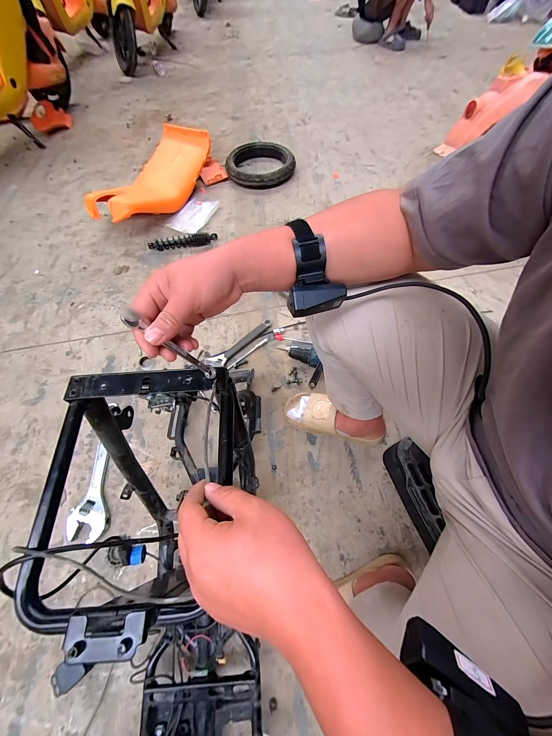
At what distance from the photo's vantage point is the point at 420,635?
193 mm

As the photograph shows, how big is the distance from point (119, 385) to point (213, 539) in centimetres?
23.8

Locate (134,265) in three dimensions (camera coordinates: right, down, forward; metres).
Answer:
(-0.583, -0.422, 1.030)

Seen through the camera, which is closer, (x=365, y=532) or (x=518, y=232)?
(x=518, y=232)

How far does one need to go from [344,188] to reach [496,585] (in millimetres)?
1535

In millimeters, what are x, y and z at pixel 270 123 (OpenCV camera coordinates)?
(-36, -1533, 1570)

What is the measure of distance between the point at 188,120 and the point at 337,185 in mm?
1167

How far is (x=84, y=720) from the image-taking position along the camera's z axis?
1.606 feet

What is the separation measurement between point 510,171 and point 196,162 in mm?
1440

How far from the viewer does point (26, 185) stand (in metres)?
1.270

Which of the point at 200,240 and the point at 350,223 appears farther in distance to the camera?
the point at 200,240

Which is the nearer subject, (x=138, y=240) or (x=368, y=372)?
(x=368, y=372)

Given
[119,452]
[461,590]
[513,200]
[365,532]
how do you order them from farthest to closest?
1. [365,532]
2. [119,452]
3. [461,590]
4. [513,200]

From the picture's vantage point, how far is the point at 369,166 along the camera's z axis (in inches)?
53.45

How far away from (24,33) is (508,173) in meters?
2.264

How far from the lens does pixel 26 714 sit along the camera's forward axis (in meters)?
0.490

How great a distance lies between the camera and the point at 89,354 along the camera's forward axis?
85.1 centimetres

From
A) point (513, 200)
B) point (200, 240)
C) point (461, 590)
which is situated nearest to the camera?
point (513, 200)

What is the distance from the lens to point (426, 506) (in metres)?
0.536

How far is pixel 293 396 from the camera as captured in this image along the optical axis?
30.58 inches

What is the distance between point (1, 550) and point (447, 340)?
1.053 meters

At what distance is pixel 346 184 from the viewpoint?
1.291 meters

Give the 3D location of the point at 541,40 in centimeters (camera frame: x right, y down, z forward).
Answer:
(85.9, -106.3, 81.3)
